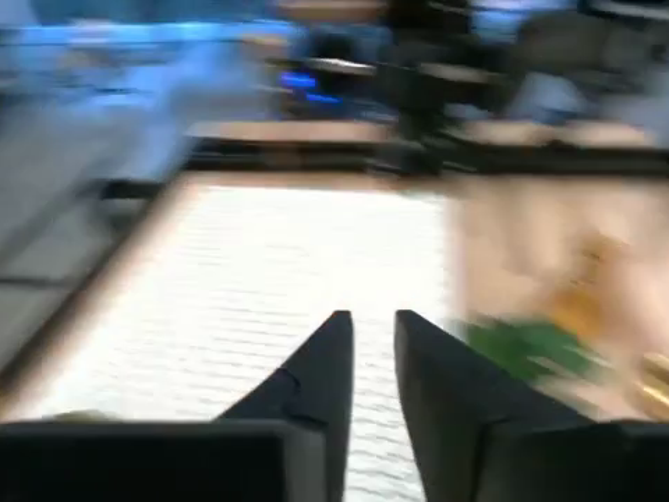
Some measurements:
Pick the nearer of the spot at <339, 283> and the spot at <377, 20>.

the spot at <339, 283>

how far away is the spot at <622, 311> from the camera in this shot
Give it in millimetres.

455mm

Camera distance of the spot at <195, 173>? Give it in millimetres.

737mm

